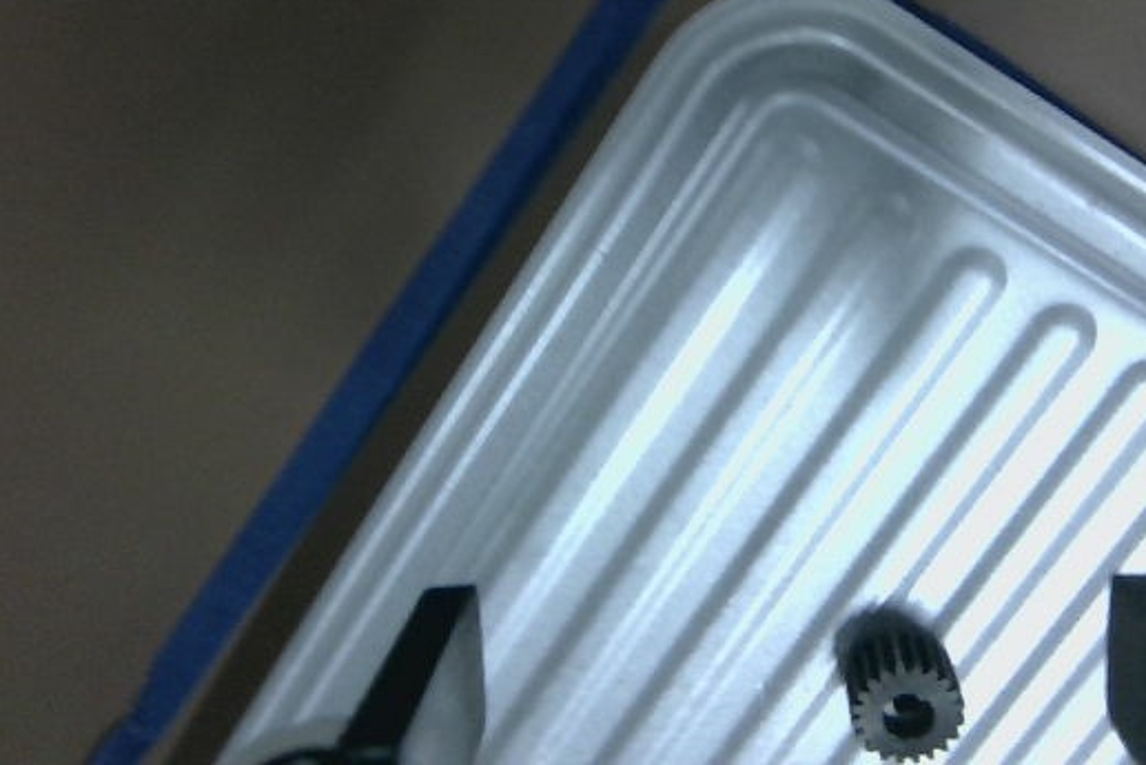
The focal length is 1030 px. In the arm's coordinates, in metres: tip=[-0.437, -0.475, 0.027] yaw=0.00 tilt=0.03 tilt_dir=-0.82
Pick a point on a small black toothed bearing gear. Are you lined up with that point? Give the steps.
Small black toothed bearing gear: pixel (901, 686)
Spot straight below the gripper: (772, 524)
Offset right in the picture: about 0.023 m
Offset up in the picture: about -0.030 m
Picture right, in the arm's axes = (cos(yaw), sin(yaw)) = (cos(0.00), sin(0.00)) = (1.000, 0.000)
Picture up, in the arm's axes = (-sin(yaw), cos(yaw)) = (0.000, 1.000)
Move = offset right * picture right + offset up * picture up = 0.023 * (1.000, 0.000) + (-0.030) * (0.000, 1.000) = (0.023, -0.030) m
New position = tip + move = (-0.437, -0.475) + (0.023, -0.030) = (-0.414, -0.505) m
Length of the move = sqrt(0.023^2 + (-0.030)^2) = 0.038 m
Lined up (within 0.02 m)? 0.038 >= 0.02, so no
